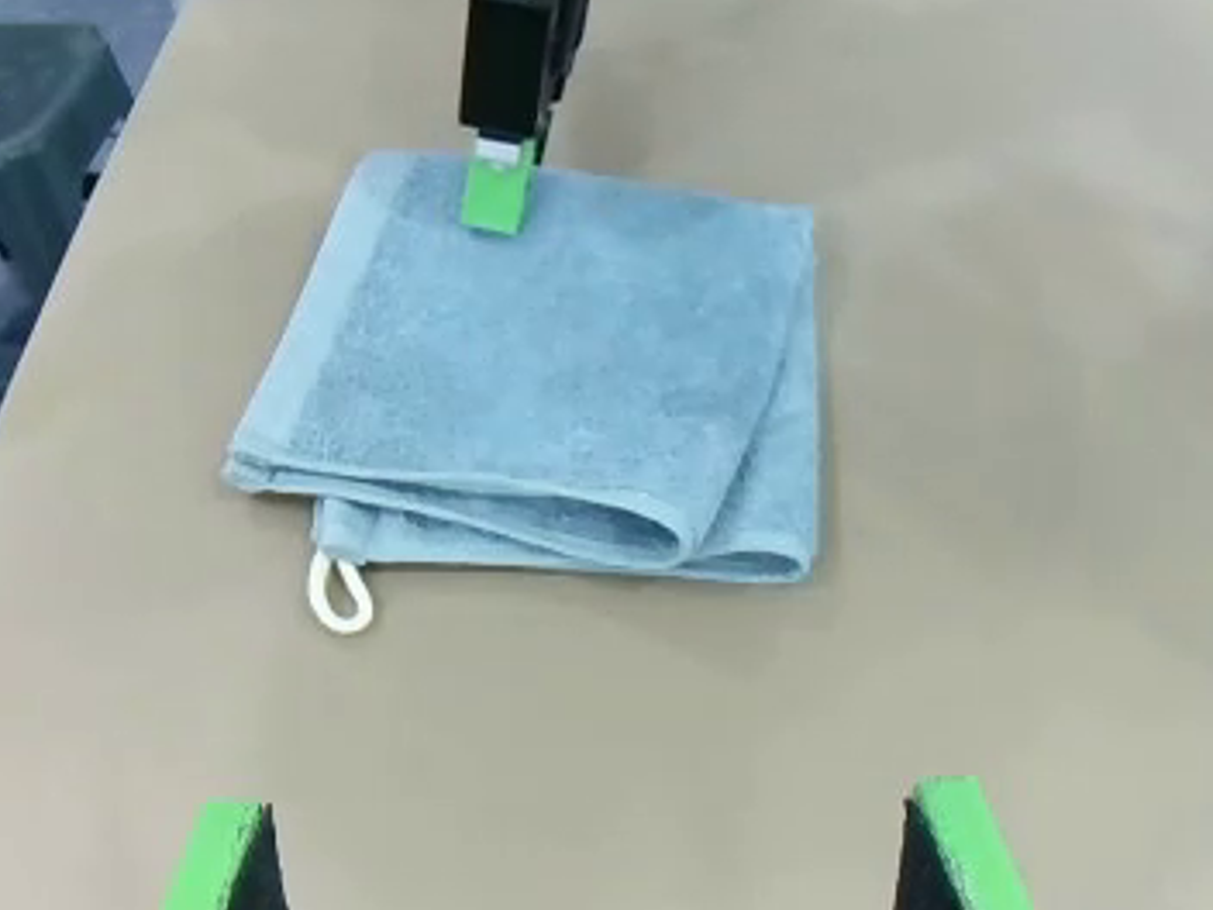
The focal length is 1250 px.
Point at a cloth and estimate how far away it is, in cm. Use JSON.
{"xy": [573, 394], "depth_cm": 45.3}
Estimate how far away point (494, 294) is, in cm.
47.8
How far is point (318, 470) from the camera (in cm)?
42.5
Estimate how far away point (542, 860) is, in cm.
36.0
